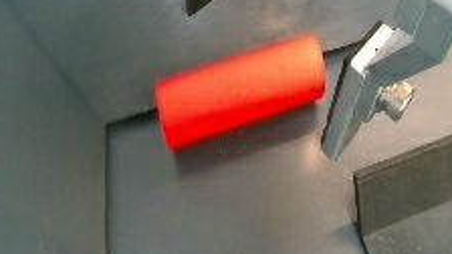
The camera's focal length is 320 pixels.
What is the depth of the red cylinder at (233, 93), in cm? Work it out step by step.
Real size ≈ 14.8 cm
Opposite edges: (161, 117), (324, 64)
Size in pixels = √((324 - 161)² + (117 - 64)²) = 171 px
Depth = focal length × real size / size in pixels = 320 × 14.8 / 171 = 27.7 cm
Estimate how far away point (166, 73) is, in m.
0.315
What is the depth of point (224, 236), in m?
0.265
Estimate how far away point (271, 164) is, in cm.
29.3
